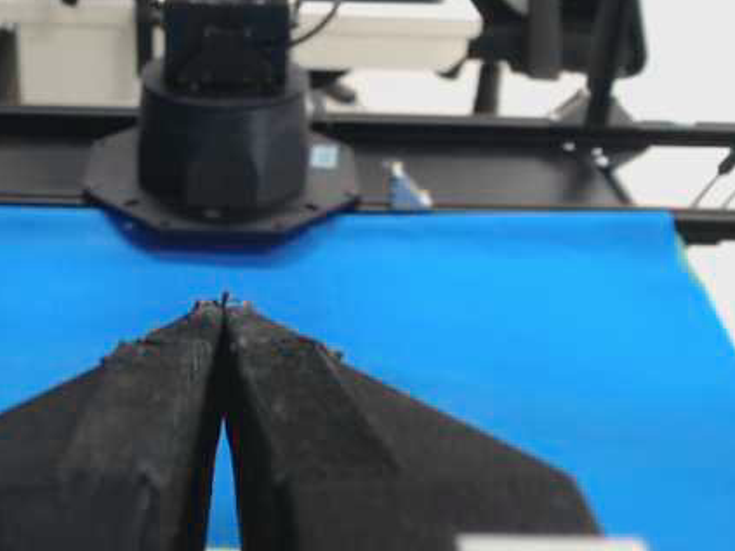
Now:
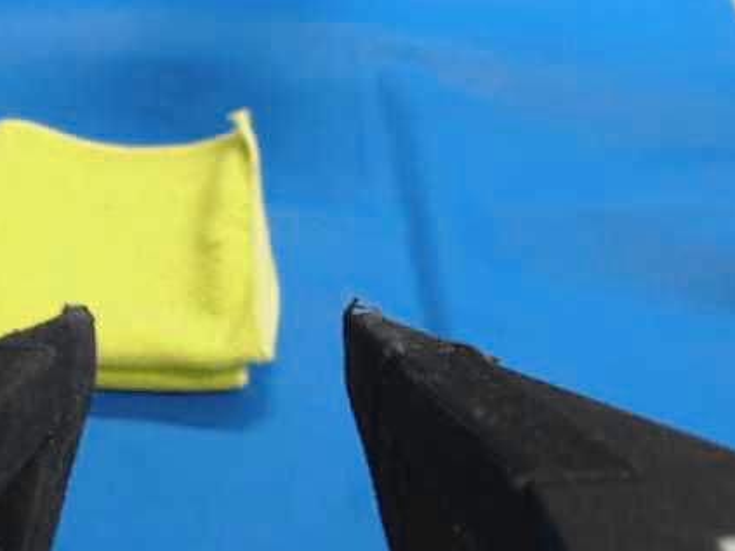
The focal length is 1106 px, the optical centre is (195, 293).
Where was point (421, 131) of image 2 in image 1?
hidden
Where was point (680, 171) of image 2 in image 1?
[682, 496]
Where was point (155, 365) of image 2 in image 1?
out of view
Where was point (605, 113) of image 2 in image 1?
[597, 434]
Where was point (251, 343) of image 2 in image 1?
out of view
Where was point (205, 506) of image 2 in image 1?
out of view
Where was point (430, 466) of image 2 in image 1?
on the gripper
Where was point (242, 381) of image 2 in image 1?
out of view
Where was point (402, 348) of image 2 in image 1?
on the gripper
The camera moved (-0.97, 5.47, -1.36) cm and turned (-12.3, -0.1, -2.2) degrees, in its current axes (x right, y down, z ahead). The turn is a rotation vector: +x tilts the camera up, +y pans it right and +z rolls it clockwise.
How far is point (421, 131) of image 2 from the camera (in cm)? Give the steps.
In image 1: hidden, so can't triangulate
Estimated depth ≈ 59.1 cm
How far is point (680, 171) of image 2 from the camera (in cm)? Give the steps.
In image 1: (682, 496)
Lens distortion: small
Without the rotation = (682, 496) rotated by (12.3, 0.1, 2.2) degrees = (672, 275)
Parallax in y = 275 − 171 = 104 px
Pixels from centre = 275 − 293 = -18 px
Depth = (focal length × move down − pixels from centre × move ahead) ÷ parallax = (1106 × 5.47 − (-18) × (-1.36)) ÷ 104 = (6049.82 − 24.48) ÷ 104 = 6025.34 ÷ 104 = 57.9 cm
